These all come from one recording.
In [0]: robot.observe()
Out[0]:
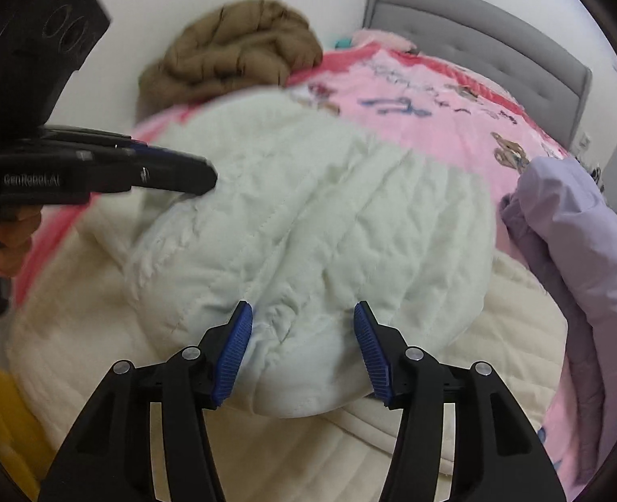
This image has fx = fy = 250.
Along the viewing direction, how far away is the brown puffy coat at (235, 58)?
Approx. 38.6 centimeters.
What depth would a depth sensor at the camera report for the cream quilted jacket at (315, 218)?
Approx. 13.6 centimeters.
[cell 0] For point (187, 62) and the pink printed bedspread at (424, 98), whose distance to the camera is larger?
The pink printed bedspread at (424, 98).
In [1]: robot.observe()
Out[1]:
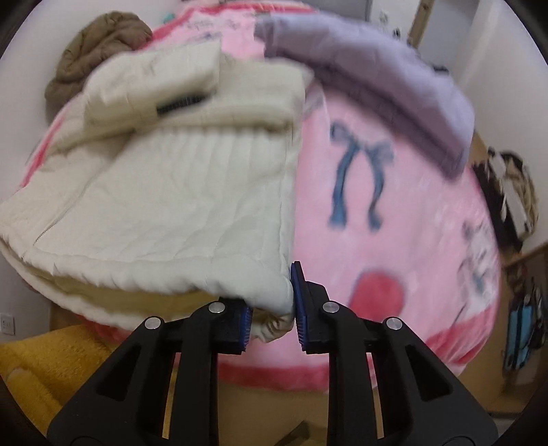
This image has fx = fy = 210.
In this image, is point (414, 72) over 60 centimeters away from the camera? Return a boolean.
False
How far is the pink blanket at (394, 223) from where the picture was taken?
Approx. 24.7 centimeters.
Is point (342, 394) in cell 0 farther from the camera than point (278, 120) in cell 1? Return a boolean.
False
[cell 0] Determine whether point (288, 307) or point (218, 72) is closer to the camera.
Point (288, 307).
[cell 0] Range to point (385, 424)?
Approx. 13.4 centimeters.
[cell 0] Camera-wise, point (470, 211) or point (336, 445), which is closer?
Point (336, 445).
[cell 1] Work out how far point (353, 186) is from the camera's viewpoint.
Approx. 26.8 centimeters.
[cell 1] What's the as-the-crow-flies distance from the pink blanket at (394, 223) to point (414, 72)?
Approx. 27.1 centimeters.
